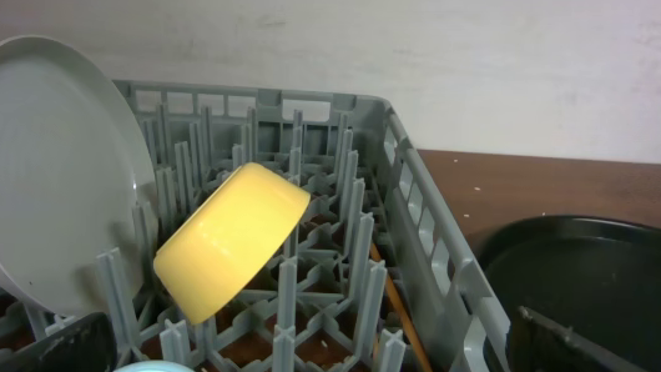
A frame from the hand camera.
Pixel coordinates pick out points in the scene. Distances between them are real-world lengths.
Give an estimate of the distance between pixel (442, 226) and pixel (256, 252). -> 5.4 inches
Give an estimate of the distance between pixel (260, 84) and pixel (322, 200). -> 9.5 inches
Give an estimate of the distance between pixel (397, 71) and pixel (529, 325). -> 21.1 inches
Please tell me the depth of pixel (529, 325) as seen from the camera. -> 3.5 inches
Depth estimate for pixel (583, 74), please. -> 23.6 inches
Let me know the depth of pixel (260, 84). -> 23.1 inches
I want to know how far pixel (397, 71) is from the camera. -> 23.1 inches
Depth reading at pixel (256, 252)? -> 7.5 inches
